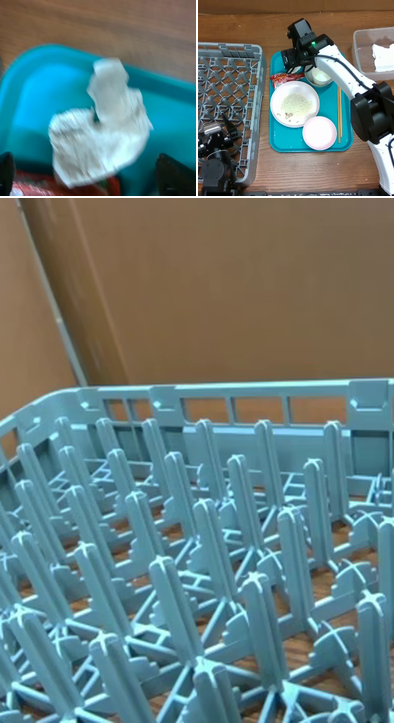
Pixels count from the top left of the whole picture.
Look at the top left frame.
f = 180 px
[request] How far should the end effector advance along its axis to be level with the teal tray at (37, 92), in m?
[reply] 0.087m
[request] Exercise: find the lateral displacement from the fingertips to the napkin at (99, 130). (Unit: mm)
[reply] right 11mm
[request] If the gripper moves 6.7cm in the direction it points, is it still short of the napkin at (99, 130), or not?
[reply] no
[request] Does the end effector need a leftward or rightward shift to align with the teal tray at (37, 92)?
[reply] left
